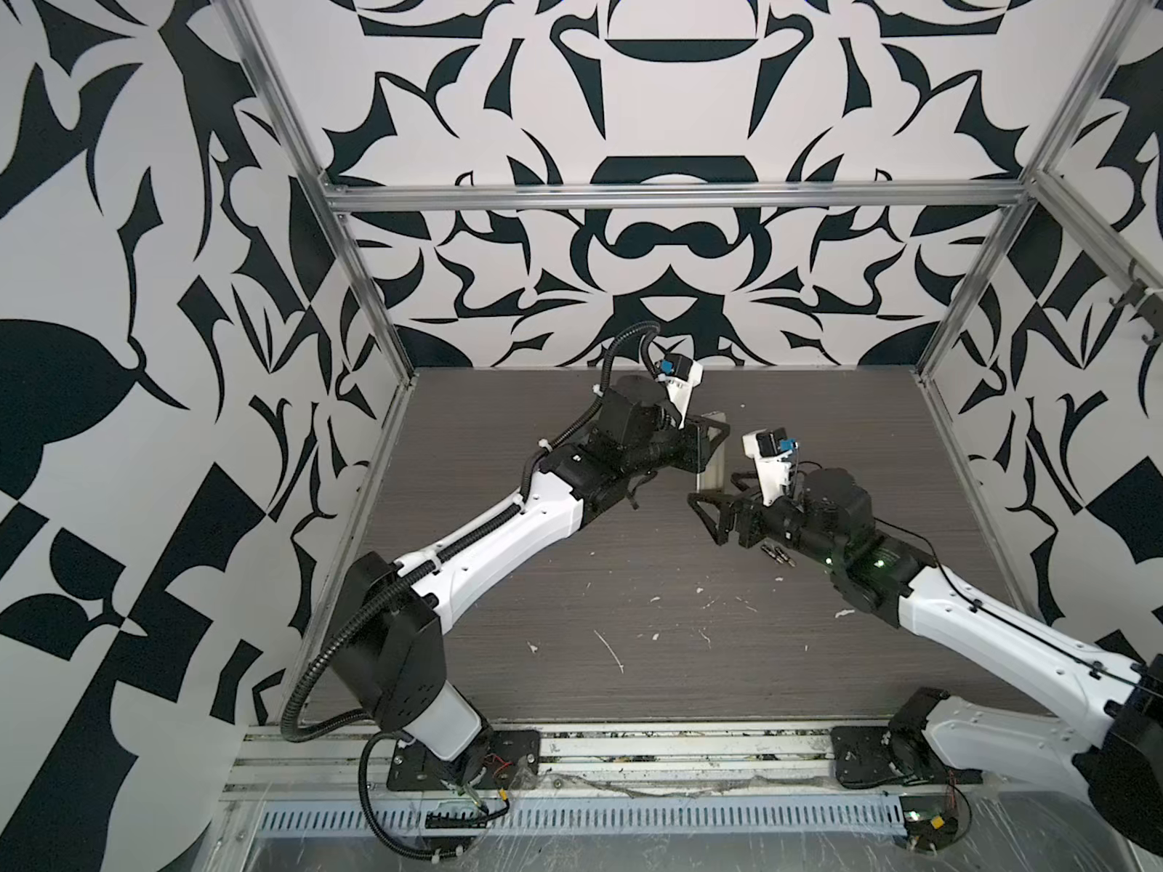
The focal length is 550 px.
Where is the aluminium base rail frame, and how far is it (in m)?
(762, 764), 0.748 m
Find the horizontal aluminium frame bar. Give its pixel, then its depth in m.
(340, 198), 0.930 m
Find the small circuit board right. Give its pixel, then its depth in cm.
(930, 820), 71.8 cm
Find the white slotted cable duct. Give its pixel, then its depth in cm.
(829, 815), 71.9 cm
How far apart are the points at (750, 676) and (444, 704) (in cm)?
46.4
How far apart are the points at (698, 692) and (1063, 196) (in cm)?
94.2
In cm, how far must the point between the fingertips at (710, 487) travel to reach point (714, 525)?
7.5
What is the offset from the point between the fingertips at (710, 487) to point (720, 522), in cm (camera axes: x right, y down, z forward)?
0.1, 3.3, -9.3
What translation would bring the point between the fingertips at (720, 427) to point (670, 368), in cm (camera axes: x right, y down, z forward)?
-7.5, -7.3, -9.2
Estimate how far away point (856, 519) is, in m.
0.58
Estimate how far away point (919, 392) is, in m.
1.23
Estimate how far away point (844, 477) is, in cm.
60.0
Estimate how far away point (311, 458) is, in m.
0.94
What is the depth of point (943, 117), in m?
0.87
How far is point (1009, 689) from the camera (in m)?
0.50
